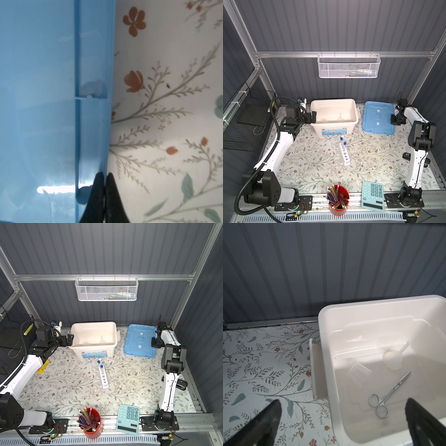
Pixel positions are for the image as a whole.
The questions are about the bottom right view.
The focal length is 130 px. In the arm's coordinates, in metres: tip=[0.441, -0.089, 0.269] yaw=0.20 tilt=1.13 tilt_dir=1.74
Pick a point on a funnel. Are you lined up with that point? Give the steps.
Funnel: pixel (395, 358)
Where the gripper would land if it went straight down: (337, 420)
Gap right in the image ≈ 0.186 m
Gap up in the image ≈ 0.172 m
Image right, in the arm's axes = (cos(yaw), sin(yaw)) = (cos(0.20), sin(0.20)) = (0.980, 0.199)
Image up, in the arm's axes = (-sin(yaw), cos(yaw)) = (-0.199, 0.980)
Move = gap right · image right + gap up · image up = 0.186 · (0.980, 0.199) + 0.172 · (-0.199, 0.980) = (0.148, 0.206) m
New position = tip + move = (0.441, -0.089) + (0.148, 0.206) = (0.589, 0.117) m
Length of the move = √(0.148² + 0.206²) = 0.254 m
Lined up (within 0.02 m)? 0.254 ≥ 0.02, so no
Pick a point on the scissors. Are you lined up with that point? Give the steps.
Scissors: pixel (389, 394)
Where the gripper would land if it went straight down: (337, 420)
Gap right in the image ≈ 0.144 m
Gap up in the image ≈ 0.072 m
Image right, in the arm's axes = (cos(yaw), sin(yaw)) = (cos(0.20), sin(0.20)) = (0.980, 0.199)
Image up, in the arm's axes = (-sin(yaw), cos(yaw)) = (-0.199, 0.980)
Move = gap right · image right + gap up · image up = 0.144 · (0.980, 0.199) + 0.072 · (-0.199, 0.980) = (0.127, 0.099) m
New position = tip + move = (0.441, -0.089) + (0.127, 0.099) = (0.568, 0.010) m
Length of the move = √(0.127² + 0.099²) = 0.161 m
Lined up (within 0.02 m)? 0.161 ≥ 0.02, so no
